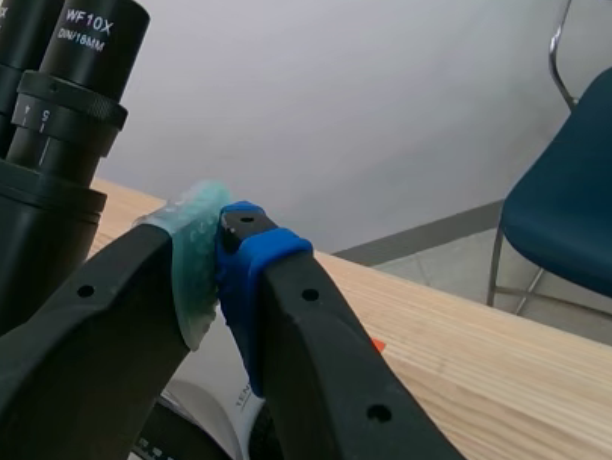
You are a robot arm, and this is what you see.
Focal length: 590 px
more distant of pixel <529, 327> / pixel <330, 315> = Pixel <529, 327>.
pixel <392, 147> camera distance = 126.0 cm.
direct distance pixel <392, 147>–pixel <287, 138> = 22.7 cm.
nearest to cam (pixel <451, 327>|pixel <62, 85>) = Pixel <62, 85>.
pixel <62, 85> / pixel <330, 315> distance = 13.3 cm.
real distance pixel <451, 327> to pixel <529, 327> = 5.9 cm.
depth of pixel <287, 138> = 120.1 cm.
